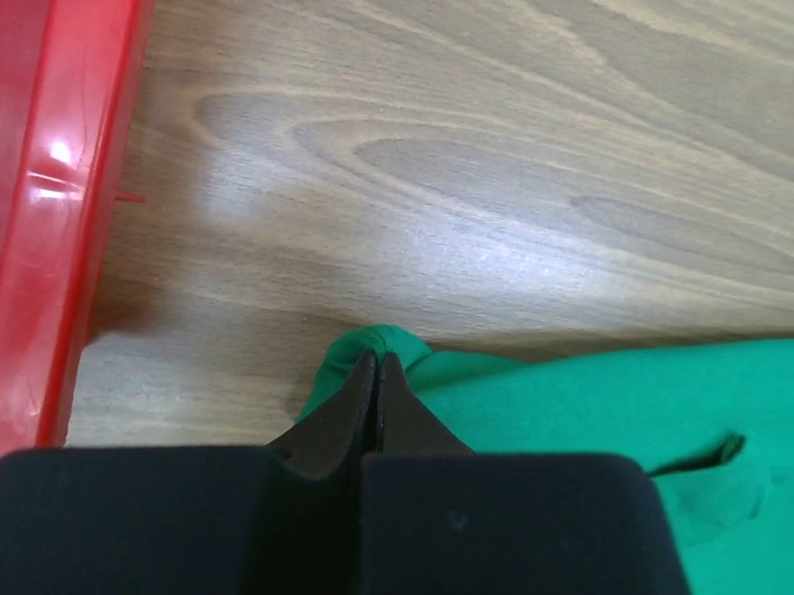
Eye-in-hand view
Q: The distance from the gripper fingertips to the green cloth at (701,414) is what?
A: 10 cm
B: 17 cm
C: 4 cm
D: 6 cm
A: B: 17 cm
